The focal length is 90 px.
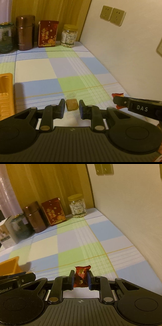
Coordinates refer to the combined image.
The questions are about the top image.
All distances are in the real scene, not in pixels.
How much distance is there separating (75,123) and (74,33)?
1.633 feet

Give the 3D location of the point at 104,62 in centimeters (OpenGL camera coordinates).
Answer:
(13.9, 10.6, -53.2)

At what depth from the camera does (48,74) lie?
1.192 ft

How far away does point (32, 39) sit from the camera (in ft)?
1.428

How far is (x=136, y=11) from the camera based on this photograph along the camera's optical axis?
0.273 metres

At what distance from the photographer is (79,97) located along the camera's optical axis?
0.329 m

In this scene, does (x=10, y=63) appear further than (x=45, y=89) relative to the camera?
Yes

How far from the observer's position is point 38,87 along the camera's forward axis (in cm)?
30.3

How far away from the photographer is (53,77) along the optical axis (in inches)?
14.07

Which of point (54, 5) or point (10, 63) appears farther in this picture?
point (54, 5)

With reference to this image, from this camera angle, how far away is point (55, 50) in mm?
510

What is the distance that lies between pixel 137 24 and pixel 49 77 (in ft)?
1.481

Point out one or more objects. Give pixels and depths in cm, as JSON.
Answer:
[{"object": "wall sockets", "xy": [112, 15], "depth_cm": 39.1}, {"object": "bench", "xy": [35, 69], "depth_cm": 35.8}, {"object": "brown candy", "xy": [72, 104], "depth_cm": 14.3}]

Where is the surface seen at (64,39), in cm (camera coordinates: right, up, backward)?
(-10.0, 25.8, -53.8)

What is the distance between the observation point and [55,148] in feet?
0.135

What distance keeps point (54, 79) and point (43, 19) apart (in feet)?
1.301

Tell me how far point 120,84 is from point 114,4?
0.444 m

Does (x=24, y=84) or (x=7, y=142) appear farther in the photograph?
(x=24, y=84)
